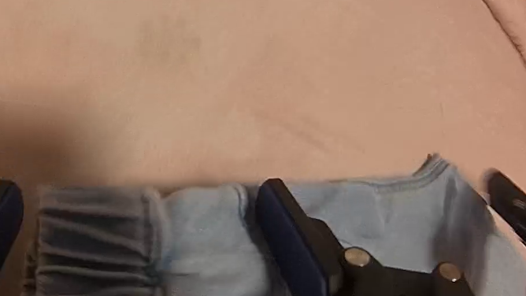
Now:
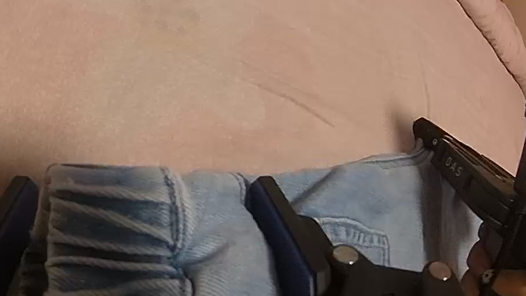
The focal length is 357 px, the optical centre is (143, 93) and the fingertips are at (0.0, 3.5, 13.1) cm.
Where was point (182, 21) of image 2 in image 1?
[184, 47]
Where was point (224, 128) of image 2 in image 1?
[217, 157]
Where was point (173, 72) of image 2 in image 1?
[171, 102]
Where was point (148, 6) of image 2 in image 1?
[151, 32]
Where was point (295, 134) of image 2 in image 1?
[289, 162]
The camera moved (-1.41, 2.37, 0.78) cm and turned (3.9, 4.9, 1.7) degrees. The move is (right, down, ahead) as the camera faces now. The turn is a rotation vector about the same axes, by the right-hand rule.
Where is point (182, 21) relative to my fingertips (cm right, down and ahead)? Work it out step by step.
In image 1: (184, 47)
Lens distortion: small
With the camera's turn undone = (184, 47) rotated by (-3.9, -4.9, -1.7) degrees = (152, 71)
Shift in y = 71 - 21 = 50 px
Pixels from centre = 71 - 93 = -22 px
Depth = (focal length * move down - pixels from centre * move ahead) / shift = (357 * 2.37 - (-22) * 0.78) / 50 = (846.09 - (-17.16)) / 50 = 863.25 / 50 = 17.3 cm
Right of the camera = (x - centre x) * depth / focal length = (182 - 143) * 17.3 / 357 = 1.9 cm
Down from the camera = (y - centre y) * depth / focal length = (21 - 93) * 17.3 / 357 = -3.5 cm
Offset = (right, down, depth) - fingertips = (1.9, -3.5, 17.3) - (0.0, 3.5, 13.1) = (1.9, -7.0, 4.2) cm
Would the fingertips close on that exact spot? no
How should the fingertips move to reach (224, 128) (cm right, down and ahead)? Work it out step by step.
In image 1: (217, 157)
Lens distortion: small
With the camera's turn undone = (217, 157) rotated by (-3.9, -4.9, -1.7) degrees = (189, 180)
Shift in y = 180 - 128 = 52 px
Pixels from centre = 180 - 93 = 87 px
Depth = (focal length * move down - pixels from centre * move ahead) / shift = (357 * 2.37 - 87 * 0.78) / 52 = (846.09 - 67.86) / 52 = 778.23 / 52 = 15.0 cm
Right of the camera = (x - centre x) * depth / focal length = (224 - 143) * 15.0 / 357 = 3.4 cm
Down from the camera = (y - centre y) * depth / focal length = (128 - 93) * 15.0 / 357 = 1.5 cm
Offset = (right, down, depth) - fingertips = (3.4, 1.5, 15.0) - (0.0, 3.5, 13.1) = (3.4, -2.0, 1.9) cm
Would the fingertips close on that exact spot? no
